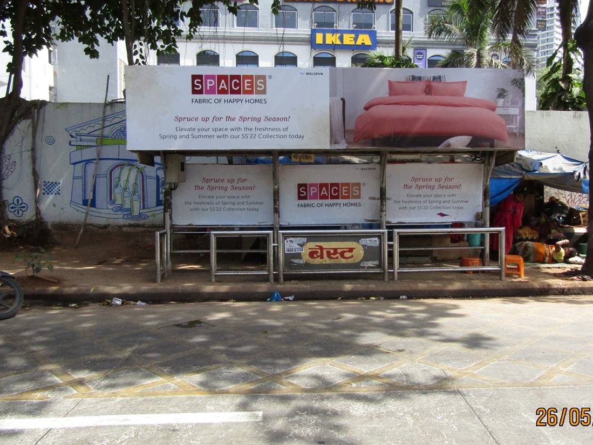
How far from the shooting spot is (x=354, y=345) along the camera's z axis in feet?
19.0

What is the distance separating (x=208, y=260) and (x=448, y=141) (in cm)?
549

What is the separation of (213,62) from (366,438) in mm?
39725

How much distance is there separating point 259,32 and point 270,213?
33697mm

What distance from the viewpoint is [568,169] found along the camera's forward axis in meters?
11.4

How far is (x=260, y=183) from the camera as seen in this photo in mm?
10258

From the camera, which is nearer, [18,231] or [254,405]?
[254,405]

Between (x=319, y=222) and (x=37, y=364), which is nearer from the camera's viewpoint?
(x=37, y=364)

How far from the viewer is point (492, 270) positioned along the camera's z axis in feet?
32.4

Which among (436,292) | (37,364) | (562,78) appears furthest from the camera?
(562,78)

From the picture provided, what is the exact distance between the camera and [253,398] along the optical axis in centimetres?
436

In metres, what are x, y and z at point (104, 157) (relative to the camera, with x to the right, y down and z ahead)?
(-4.52, -1.54, 13.04)

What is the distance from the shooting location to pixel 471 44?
23950mm

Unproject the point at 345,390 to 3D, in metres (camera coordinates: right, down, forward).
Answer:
(0.41, 1.39, 4.49)

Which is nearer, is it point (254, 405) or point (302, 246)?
point (254, 405)

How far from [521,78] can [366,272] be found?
4.36m

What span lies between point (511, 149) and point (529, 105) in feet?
99.7

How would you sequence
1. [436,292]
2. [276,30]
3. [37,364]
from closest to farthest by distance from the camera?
[37,364], [436,292], [276,30]

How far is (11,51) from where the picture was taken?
12999 mm

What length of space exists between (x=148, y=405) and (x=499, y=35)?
11.3 metres

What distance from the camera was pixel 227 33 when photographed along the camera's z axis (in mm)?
38338

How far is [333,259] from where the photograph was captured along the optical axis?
30.0 feet

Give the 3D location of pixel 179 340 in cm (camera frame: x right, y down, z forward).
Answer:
(-130, 132, 615)
